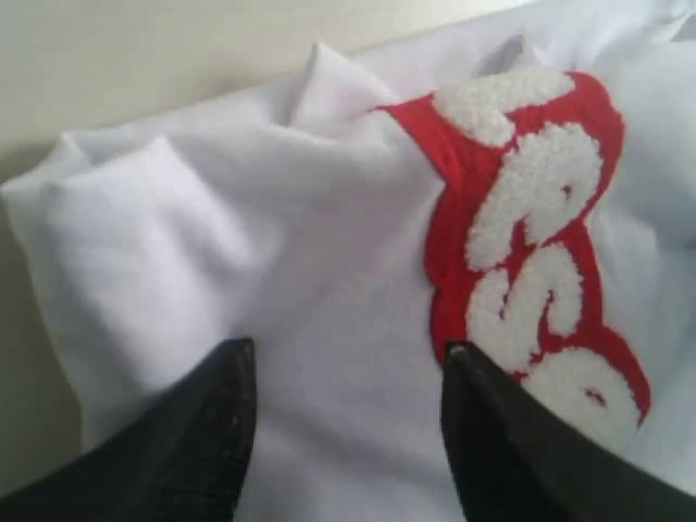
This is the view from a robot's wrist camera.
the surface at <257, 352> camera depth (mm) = 122
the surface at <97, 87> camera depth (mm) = 107
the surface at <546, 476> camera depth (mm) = 68
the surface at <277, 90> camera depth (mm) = 120
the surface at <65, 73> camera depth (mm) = 104
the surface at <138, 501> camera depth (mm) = 61
